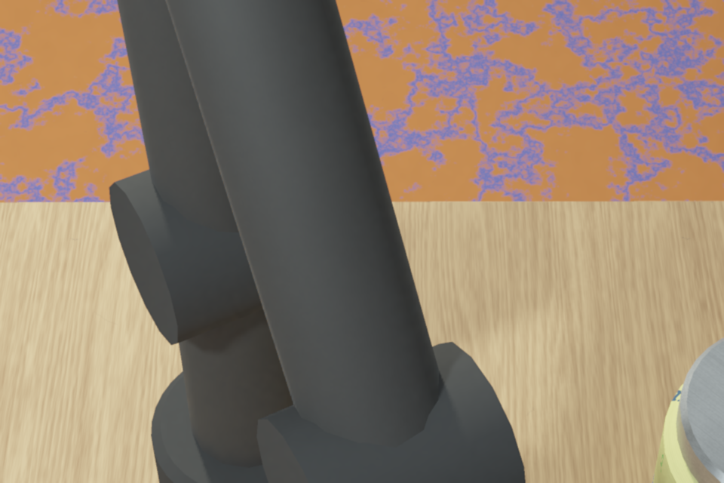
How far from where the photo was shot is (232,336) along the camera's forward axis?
0.58 metres

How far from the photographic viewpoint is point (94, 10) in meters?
2.19

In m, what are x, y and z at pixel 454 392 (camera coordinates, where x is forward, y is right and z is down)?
(0.507, 0.027, 0.044)

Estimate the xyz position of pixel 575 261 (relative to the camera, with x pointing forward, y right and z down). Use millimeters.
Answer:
(751, 92, 9)

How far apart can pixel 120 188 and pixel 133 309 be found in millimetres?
188

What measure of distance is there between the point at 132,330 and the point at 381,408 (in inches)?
10.17

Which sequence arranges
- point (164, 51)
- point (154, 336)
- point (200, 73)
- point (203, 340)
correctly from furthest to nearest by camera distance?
point (154, 336), point (203, 340), point (164, 51), point (200, 73)

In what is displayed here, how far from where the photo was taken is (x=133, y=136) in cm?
204.4

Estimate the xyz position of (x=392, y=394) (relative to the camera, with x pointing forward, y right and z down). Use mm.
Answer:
(492, 9, 43)

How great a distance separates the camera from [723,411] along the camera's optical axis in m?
0.58

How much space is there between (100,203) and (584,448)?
244 mm

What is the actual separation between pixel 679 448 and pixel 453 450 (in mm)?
121

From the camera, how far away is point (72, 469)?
68.4cm

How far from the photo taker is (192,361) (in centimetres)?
60.4

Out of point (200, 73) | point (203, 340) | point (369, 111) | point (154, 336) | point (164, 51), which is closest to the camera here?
point (200, 73)

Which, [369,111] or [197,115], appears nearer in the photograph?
[197,115]

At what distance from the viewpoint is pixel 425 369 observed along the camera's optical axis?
500mm

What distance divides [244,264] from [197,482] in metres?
0.12

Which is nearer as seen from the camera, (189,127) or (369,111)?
(189,127)

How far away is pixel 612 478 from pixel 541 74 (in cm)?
146.1

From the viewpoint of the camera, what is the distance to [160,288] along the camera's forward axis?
554mm

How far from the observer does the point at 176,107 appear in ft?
1.68

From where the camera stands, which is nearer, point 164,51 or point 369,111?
point 164,51
